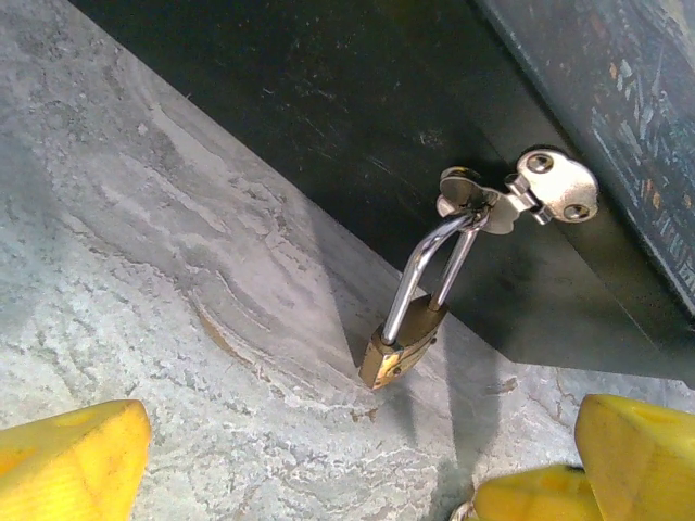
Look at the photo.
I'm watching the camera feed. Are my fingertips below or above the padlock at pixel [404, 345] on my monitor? below
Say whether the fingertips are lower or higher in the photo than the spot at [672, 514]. higher
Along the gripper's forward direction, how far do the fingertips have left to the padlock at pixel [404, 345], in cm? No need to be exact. 4
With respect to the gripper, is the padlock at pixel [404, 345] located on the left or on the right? right
